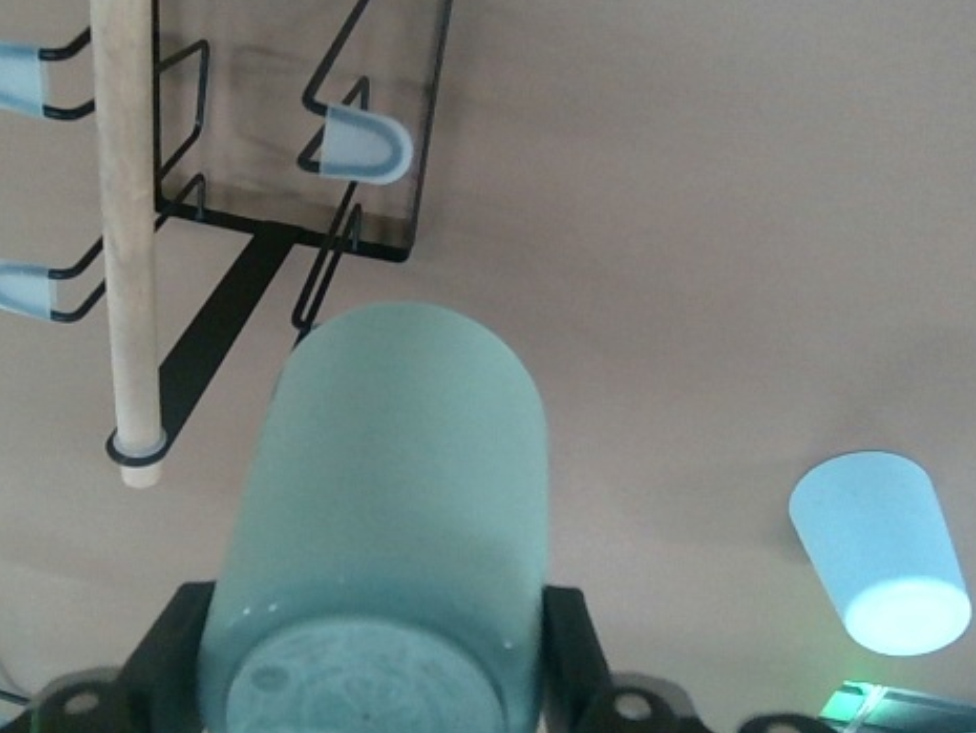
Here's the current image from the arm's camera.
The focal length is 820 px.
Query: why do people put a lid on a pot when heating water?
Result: it traps the heat so the water boils faster.
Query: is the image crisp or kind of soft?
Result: a bit soft and grainy
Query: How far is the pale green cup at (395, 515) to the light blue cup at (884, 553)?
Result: 35.0 centimeters.
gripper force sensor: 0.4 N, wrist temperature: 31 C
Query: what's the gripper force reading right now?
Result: 0.4 N
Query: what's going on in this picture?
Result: a black gripper is holding a pale green cup upside down near a black wire rack with a wooden post, with a light blue cup off to the right on a plain beige surface.
